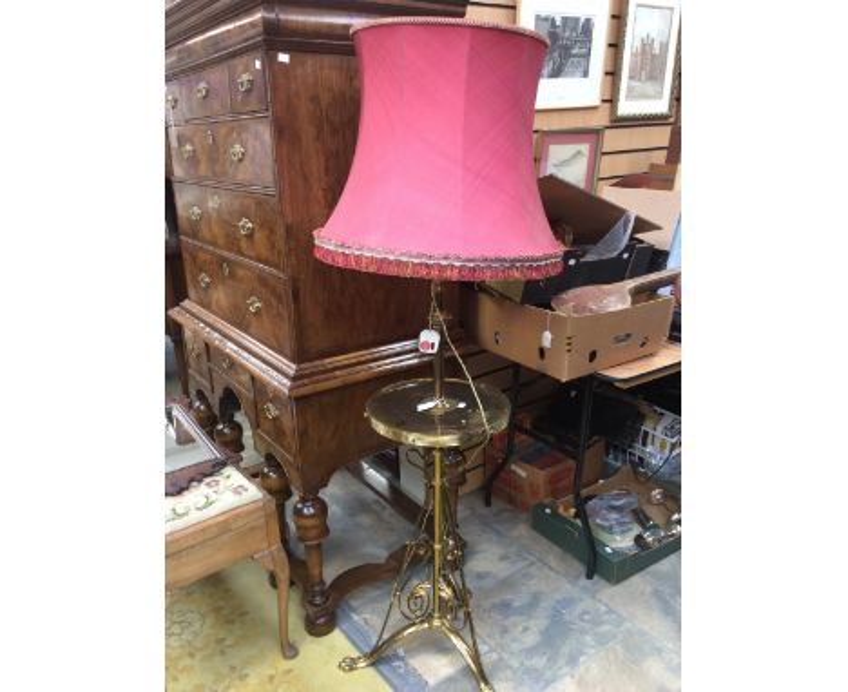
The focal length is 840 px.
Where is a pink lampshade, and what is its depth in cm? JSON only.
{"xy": [444, 156], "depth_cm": 134.6}
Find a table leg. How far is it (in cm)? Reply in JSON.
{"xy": [580, 473], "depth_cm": 209.1}
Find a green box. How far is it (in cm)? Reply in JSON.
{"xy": [606, 555], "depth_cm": 212.3}
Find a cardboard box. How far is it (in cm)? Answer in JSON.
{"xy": [566, 334], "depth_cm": 184.5}
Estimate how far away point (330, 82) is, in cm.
164.2
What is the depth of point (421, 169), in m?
1.35
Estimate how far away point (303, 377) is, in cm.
174.5
